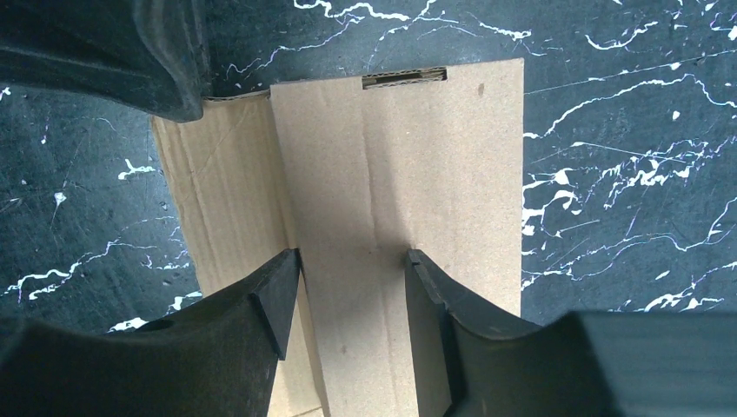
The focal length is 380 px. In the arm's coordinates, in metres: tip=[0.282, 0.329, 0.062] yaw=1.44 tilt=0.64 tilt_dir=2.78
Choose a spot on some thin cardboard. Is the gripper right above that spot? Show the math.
Thin cardboard: at (397, 173)
Spot straight below the gripper: (349, 256)
Error right in the image ≈ 0.018 m
Error up in the image ≈ 0.034 m
Image right, in the arm's axes = (cos(yaw), sin(yaw)) = (cos(1.44), sin(1.44)) = (0.130, 0.991)
Image up, in the arm's axes = (-sin(yaw), cos(yaw)) = (-0.991, 0.130)
Move = error right * image right + error up * image up = 0.018 * (0.130, 0.991) + 0.034 * (-0.991, 0.130) = (-0.031, 0.022) m
Goal = tip + move = (0.282, 0.329) + (-0.031, 0.022) = (0.251, 0.351) m
Length of the move = sqrt((-0.031)^2 + 0.022^2) = 0.038 m
Lined up (within 0.02 m)? 0.038 >= 0.02, so no
